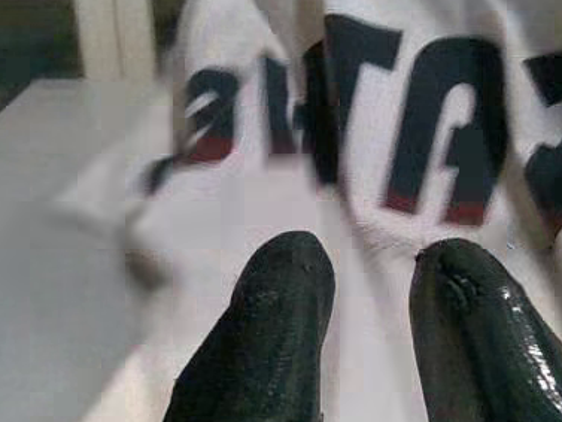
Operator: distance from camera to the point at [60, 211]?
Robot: ~43.7 centimeters
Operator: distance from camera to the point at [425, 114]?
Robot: ~30.6 centimeters
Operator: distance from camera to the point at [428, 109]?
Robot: ~30.6 centimeters
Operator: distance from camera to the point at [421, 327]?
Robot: ~9.2 centimeters
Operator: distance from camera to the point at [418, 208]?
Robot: ~29.3 centimeters
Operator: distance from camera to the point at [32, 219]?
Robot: ~42.7 centimeters
